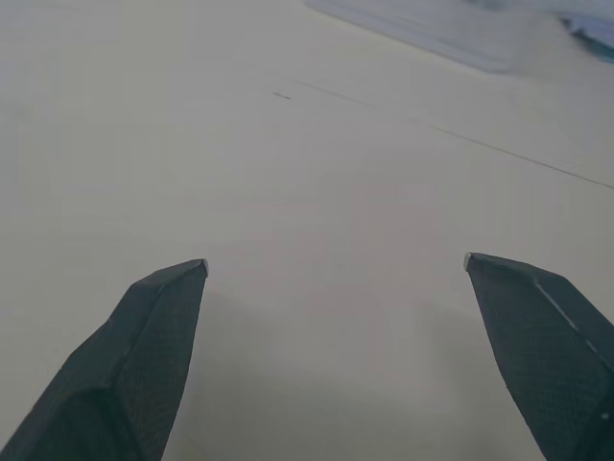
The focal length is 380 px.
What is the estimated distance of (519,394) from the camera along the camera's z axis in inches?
3.03

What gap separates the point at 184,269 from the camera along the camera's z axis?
89 millimetres

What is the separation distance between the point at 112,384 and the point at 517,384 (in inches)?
3.04

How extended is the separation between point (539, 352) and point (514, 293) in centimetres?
1.3

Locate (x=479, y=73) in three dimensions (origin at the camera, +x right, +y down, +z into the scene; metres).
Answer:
(0.120, -0.107, 0.258)

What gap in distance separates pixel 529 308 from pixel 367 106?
157mm

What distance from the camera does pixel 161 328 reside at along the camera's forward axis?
7.1 cm

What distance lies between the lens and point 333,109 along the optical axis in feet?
0.652

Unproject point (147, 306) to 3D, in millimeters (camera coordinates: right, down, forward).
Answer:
(-29, 14, 68)

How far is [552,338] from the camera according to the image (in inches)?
2.68

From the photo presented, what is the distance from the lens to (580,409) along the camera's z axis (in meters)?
0.061

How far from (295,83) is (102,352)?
0.179 meters

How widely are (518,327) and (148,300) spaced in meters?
0.075

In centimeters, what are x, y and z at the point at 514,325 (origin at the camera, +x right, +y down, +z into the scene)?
(4.5, 2.1, 8.0)

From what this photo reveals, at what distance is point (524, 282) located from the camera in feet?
0.249

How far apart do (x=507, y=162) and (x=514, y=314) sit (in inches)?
5.70

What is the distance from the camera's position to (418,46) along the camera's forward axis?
26.3 centimetres

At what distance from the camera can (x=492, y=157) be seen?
0.199 m
